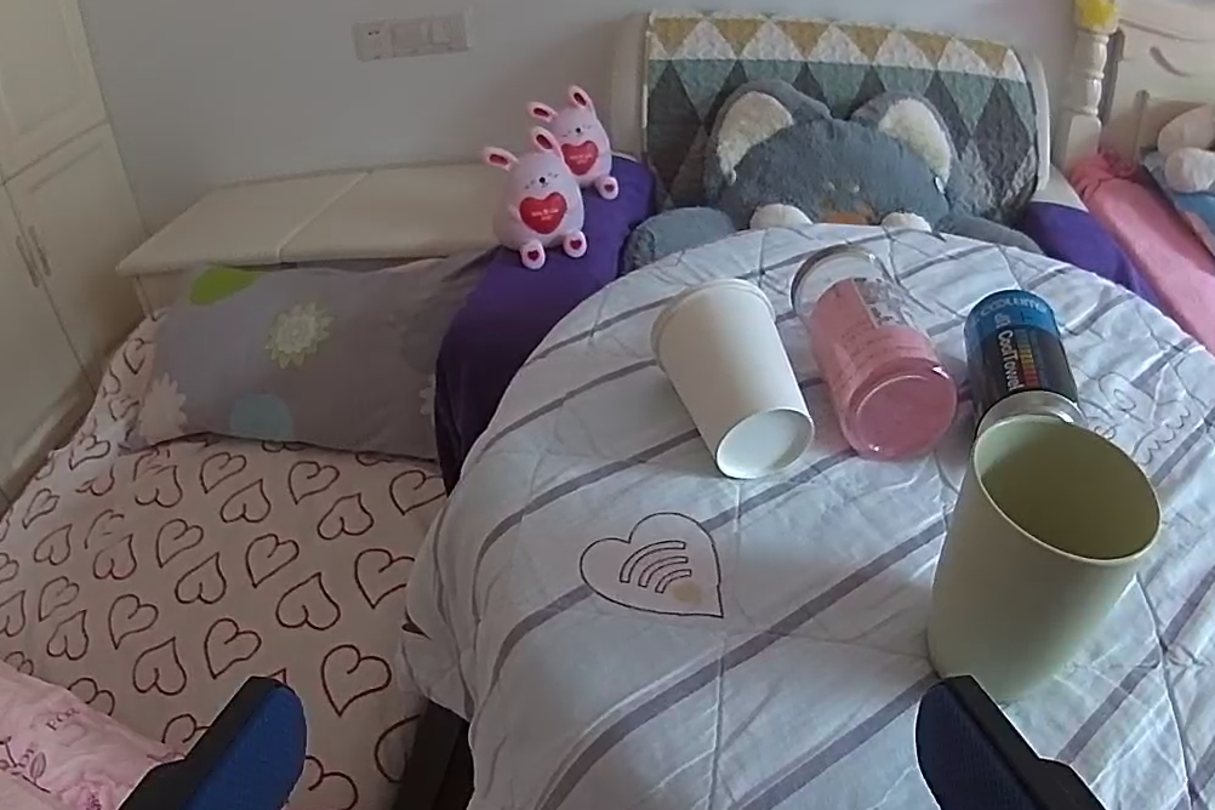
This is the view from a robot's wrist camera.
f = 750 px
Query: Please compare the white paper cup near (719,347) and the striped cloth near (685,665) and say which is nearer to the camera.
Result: The striped cloth, it seems.
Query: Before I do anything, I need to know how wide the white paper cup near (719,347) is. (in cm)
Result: Just about 5.7 centimeters.
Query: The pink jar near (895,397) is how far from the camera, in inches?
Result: About 14.1 inches from the camera.
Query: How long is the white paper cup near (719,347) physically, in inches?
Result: Somewhere around 4.2 inches.
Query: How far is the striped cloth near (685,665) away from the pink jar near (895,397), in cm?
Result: approx 17.3 centimeters
